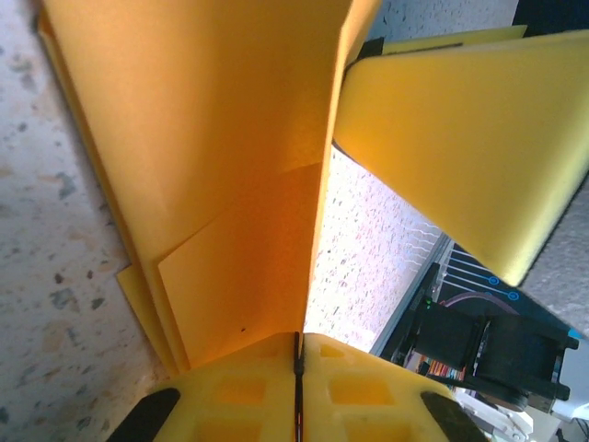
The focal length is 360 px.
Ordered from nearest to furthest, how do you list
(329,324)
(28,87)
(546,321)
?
(28,87) < (329,324) < (546,321)

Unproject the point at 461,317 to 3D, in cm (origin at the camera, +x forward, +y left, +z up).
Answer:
(39.3, -18.4, -10.7)

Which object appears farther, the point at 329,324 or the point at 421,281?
the point at 421,281

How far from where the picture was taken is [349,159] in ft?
0.441

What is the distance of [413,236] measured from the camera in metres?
0.301

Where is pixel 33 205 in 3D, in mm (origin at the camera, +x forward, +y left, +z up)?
(48, 35, 2)

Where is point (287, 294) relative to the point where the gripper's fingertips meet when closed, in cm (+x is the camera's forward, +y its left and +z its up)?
(0.2, 0.3, 1.5)

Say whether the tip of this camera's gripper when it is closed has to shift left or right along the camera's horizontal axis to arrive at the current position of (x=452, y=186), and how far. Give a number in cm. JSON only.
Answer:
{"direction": "right", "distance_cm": 2.2}

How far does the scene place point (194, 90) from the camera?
6.0 cm

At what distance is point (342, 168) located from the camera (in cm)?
13.2

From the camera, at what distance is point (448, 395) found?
6.1 centimetres

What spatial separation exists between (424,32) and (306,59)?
0.420ft

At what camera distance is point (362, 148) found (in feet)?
0.205

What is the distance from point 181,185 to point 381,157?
3.6 centimetres

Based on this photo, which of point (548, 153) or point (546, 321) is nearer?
point (548, 153)

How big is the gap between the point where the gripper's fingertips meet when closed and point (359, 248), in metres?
0.094

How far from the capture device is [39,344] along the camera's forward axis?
54mm

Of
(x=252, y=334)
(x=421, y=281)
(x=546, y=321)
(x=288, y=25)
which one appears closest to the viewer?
(x=288, y=25)

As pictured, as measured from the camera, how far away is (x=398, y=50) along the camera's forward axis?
0.319 ft

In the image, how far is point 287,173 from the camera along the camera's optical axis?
8.1cm

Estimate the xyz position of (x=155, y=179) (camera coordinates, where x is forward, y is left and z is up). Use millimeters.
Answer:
(60, 23, 7)

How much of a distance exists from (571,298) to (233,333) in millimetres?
71

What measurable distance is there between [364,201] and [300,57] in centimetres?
10.3

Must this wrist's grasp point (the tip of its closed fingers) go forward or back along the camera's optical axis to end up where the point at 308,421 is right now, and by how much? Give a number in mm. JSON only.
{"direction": "back", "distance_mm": 39}

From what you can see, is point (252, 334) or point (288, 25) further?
point (252, 334)

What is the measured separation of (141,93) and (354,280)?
0.155 meters
